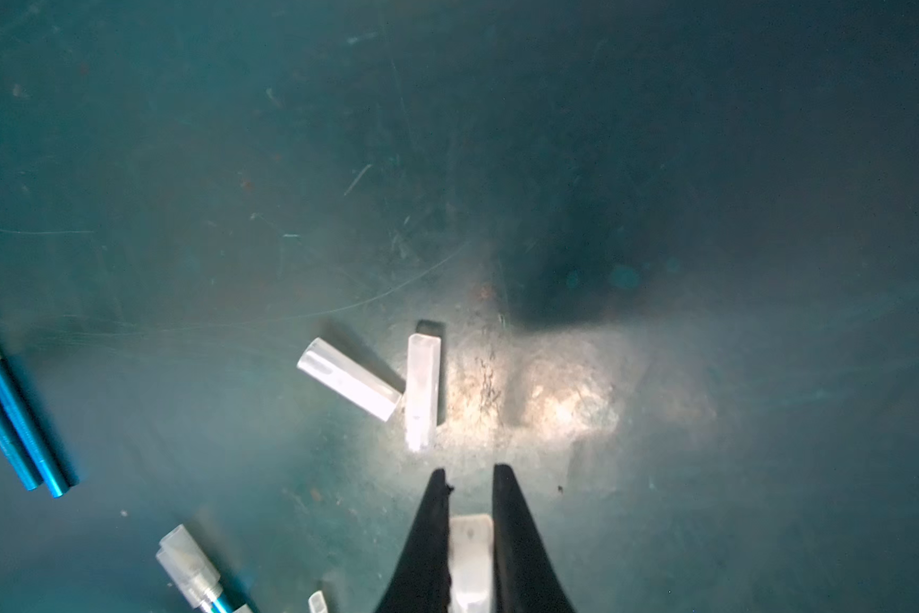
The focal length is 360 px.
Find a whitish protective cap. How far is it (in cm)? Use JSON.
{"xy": [181, 558], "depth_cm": 21.2}
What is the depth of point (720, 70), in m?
0.086
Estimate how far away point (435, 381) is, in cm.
13.2
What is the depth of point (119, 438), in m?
0.205
